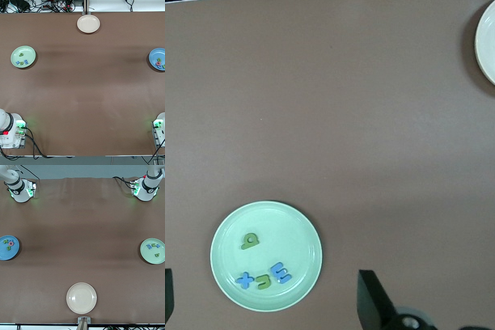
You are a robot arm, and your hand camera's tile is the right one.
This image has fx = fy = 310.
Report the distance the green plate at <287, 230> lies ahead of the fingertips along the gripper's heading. 16.2 inches
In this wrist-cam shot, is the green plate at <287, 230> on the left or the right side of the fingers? right
